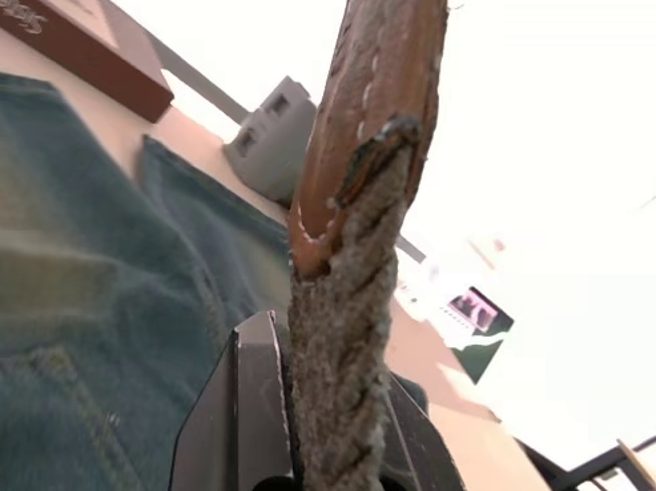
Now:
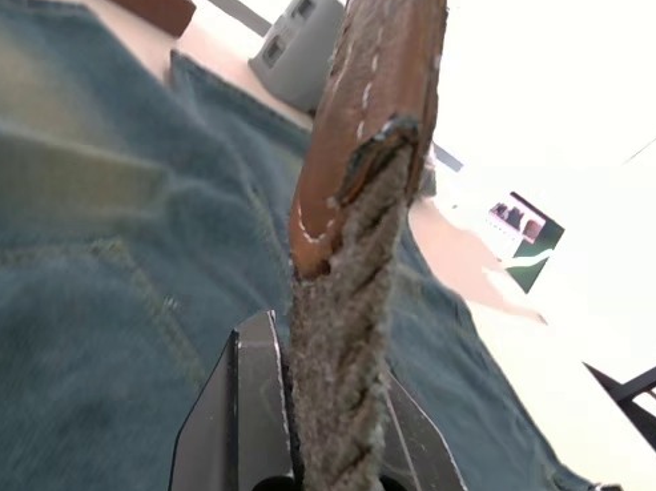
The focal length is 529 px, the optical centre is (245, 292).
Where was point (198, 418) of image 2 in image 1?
on the gripper
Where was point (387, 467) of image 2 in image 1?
on the gripper
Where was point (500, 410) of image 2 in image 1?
out of view
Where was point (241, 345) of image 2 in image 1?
on the gripper
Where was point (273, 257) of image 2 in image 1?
hidden
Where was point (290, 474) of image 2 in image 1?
on the gripper
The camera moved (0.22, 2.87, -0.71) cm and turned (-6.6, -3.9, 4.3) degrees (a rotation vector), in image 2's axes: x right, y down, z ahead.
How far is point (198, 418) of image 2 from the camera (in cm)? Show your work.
Same point in image 1: it moves with the camera, so can't triangulate
Depth ≈ 6.9 cm
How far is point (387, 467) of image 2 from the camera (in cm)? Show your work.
Same point in image 1: it moves with the camera, so can't triangulate
Depth ≈ 6.1 cm
